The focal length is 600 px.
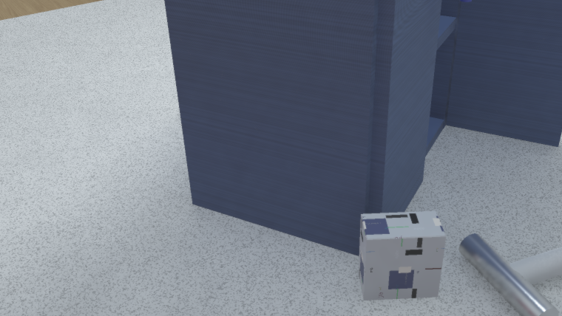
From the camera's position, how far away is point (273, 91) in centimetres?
56.3

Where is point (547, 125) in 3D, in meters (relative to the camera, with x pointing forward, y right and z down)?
(0.767, 0.347, -0.043)

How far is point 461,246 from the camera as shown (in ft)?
1.949

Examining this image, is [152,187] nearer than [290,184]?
No

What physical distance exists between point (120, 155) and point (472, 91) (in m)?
0.477

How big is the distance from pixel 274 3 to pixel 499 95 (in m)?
0.396

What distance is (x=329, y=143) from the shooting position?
0.561 metres

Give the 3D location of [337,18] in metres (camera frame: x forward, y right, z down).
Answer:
(0.494, 0.047, -0.116)

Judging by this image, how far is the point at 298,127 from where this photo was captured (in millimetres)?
569

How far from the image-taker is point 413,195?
2.265 ft

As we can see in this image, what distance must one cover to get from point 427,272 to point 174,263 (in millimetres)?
253

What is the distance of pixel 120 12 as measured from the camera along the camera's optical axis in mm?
1324

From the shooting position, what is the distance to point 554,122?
76.1cm

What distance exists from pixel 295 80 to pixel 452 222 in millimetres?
250

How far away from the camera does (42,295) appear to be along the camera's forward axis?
0.582 m

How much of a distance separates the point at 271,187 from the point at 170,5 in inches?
8.16

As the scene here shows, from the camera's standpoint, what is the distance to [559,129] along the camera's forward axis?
763mm

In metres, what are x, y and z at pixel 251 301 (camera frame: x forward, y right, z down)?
(0.564, -0.028, 0.135)

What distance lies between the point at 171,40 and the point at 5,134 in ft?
1.306
